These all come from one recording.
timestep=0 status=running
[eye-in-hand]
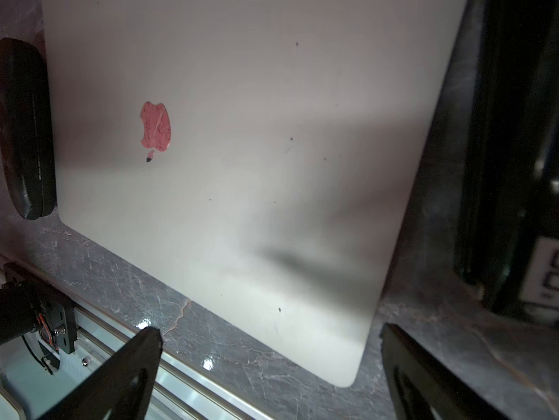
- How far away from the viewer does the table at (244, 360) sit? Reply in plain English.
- Looks like 17.4 cm.
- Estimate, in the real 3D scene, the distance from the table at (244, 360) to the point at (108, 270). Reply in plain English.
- Somewhere around 16.9 cm.
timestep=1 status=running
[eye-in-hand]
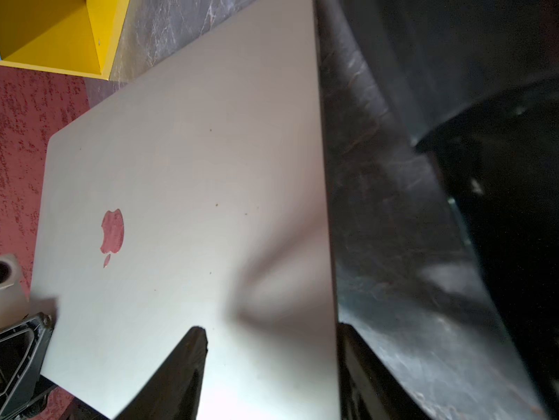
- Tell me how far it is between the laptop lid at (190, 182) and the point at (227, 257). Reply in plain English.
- It's about 4.5 cm.
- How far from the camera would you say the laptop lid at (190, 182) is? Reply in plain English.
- Its depth is about 12.5 cm.
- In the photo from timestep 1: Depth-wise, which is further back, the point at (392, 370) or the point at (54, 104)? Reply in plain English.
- The point at (54, 104) is further.
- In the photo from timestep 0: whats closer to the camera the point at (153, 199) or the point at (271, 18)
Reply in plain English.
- That would be the point at (271, 18).
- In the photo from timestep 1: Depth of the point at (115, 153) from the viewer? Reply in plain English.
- That's 17.3 cm.
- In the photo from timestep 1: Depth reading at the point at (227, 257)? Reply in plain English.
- It's 11.1 cm away.
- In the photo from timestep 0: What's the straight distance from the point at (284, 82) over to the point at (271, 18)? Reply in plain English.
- 2.8 cm or so.
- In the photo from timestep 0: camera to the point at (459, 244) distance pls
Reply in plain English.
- Depth: 10.5 cm.
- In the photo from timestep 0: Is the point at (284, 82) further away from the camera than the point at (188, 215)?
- no
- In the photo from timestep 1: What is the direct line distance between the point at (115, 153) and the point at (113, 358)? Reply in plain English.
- The distance is about 13.4 cm.
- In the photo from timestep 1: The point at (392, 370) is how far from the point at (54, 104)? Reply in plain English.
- That's roughly 87.9 cm.
